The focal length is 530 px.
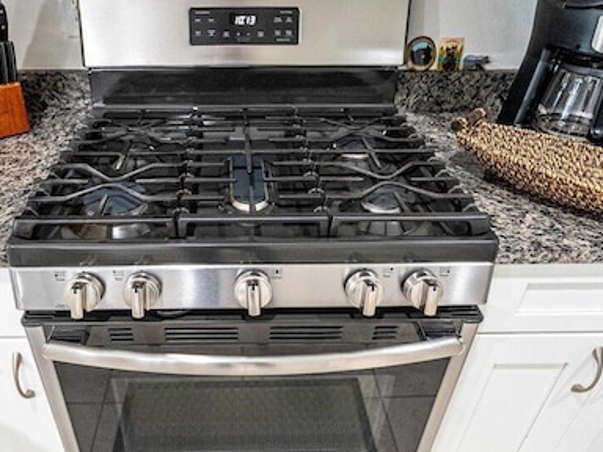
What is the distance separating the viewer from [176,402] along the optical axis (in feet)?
3.19

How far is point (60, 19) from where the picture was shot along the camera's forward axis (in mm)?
1204

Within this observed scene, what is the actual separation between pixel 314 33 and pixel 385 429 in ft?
2.86

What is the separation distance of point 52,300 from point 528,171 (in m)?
0.83

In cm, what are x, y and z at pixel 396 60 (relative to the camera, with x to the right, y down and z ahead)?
(22, -40, 131)

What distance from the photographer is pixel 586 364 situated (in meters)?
1.09

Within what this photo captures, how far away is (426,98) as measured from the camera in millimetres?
1381

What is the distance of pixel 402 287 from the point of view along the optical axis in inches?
33.8

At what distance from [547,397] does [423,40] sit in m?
0.85

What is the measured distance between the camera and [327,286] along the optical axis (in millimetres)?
844

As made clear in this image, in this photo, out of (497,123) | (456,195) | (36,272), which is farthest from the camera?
(497,123)

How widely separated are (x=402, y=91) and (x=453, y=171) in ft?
1.15

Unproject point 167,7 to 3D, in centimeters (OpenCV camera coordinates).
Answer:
(-31, -50, 117)

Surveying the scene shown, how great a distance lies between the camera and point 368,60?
4.26 ft

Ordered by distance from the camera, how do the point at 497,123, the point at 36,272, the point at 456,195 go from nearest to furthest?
1. the point at 36,272
2. the point at 456,195
3. the point at 497,123

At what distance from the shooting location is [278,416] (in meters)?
1.02

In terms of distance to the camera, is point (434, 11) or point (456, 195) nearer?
point (456, 195)

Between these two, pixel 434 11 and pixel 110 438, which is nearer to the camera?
pixel 110 438

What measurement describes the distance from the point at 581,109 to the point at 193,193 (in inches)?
31.1

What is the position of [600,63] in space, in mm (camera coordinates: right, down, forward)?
(565, -312, 1084)

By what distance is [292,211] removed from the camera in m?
0.89

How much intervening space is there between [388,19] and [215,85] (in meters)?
0.43

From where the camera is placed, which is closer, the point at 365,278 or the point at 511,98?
the point at 365,278
